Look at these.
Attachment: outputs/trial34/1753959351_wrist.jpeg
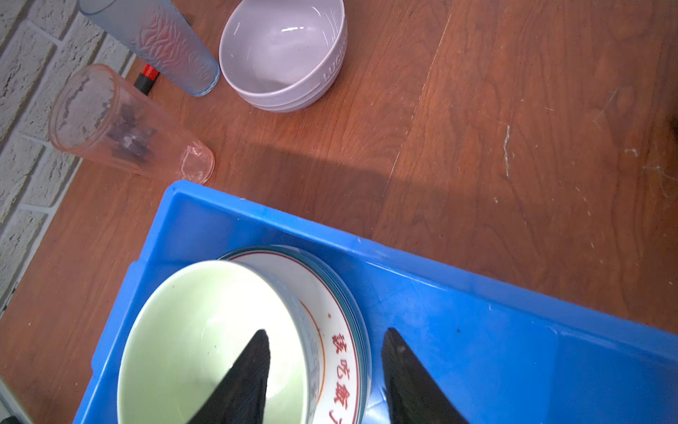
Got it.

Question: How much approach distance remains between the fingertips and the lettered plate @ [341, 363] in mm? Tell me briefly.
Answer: That'd be 62 mm.

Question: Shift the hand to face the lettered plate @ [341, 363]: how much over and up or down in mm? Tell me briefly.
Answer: Shift 15 mm to the right and 113 mm down.

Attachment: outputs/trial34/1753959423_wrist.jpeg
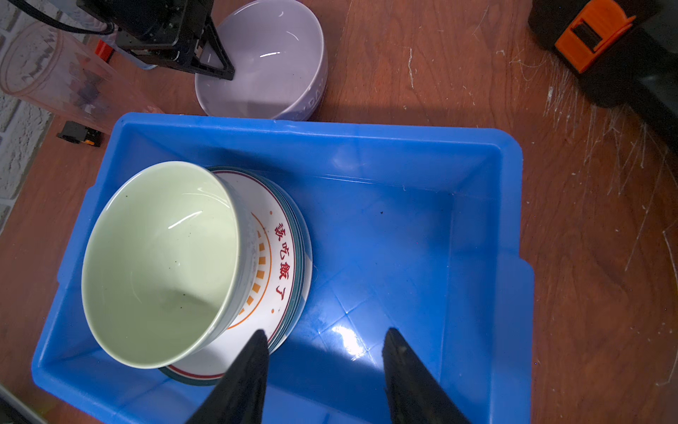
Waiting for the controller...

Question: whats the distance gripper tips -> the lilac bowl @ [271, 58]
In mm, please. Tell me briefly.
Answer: roughly 343 mm

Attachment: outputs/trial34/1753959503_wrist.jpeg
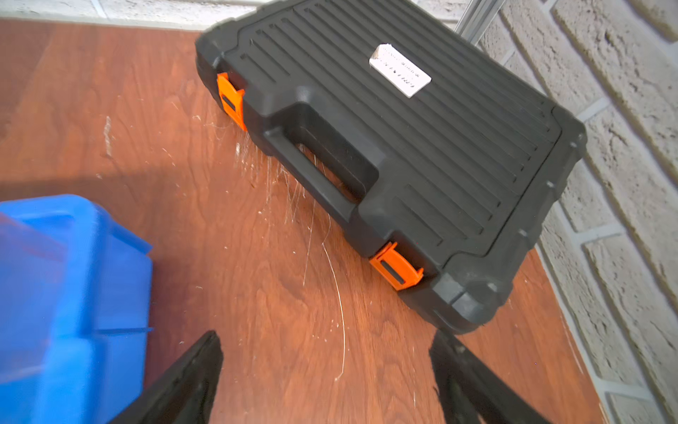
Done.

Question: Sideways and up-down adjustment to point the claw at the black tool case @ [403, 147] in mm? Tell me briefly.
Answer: Move the gripper 74 mm to the right and 36 mm up.

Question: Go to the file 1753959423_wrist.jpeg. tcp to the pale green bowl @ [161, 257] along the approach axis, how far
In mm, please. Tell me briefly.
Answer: Around 141 mm to go.

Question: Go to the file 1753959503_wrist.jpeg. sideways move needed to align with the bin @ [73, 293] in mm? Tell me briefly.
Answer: Just about 130 mm to the left.

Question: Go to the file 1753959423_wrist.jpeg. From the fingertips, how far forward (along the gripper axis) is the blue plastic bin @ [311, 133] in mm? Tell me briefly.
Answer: About 133 mm along the axis.

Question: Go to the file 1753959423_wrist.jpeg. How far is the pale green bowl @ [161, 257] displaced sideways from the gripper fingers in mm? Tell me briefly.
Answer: Should be 169 mm to the left.

